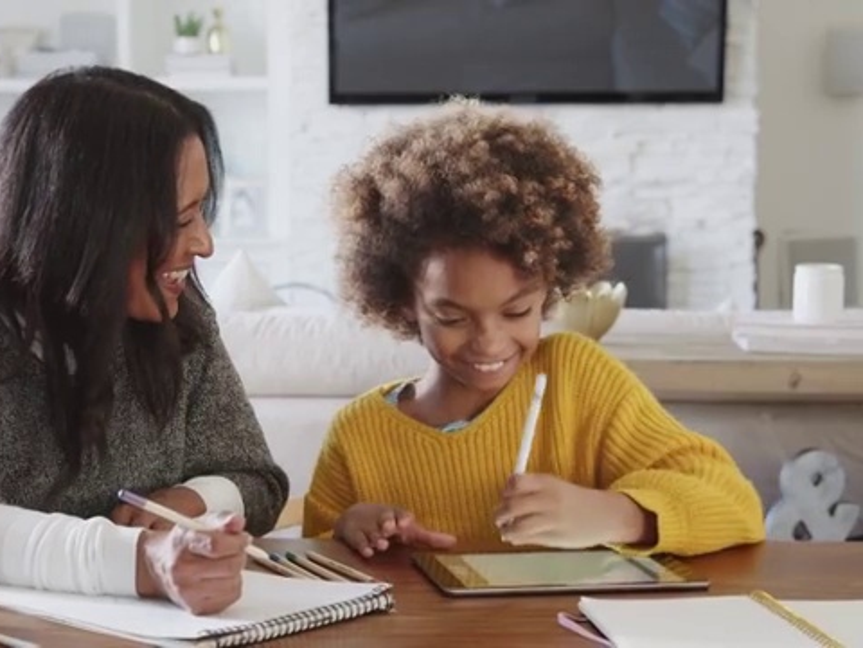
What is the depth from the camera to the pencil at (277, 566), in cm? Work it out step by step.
Edges: (251, 557), (296, 577)
True size across the line of sight ≈ 3.9 cm
Apparent size = √((296 − 251)² + (577 − 557)²) = 49 px
Focal length ≈ 1760 px
Depth = focal length × true size / apparent size = 1760 × 3.9 / 49 = 140.1 cm
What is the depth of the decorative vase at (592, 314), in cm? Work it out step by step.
Edges: (550, 315), (619, 315)
True size across the line of sight ≈ 12.4 cm
Apparent size = 619 − 550 = 69 px
Depth = focal length × true size / apparent size = 1760 × 12.4 / 69 = 316.3 cm
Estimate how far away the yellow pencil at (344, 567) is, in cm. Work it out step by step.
Edges: (305, 552), (375, 582)
True size across the line of sight ≈ 6.1 cm
Apparent size = √((375 − 305)² + (582 − 552)²) = 76 px
Depth = focal length × true size / apparent size = 1760 × 6.1 / 76 = 141.3 cm
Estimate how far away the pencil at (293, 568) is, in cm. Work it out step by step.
Edges: (274, 554), (320, 580)
True size across the line of sight ≈ 4.2 cm
Apparent size = √((320 − 274)² + (580 − 554)²) = 53 px
Depth = focal length × true size / apparent size = 1760 × 4.2 / 53 = 139.5 cm
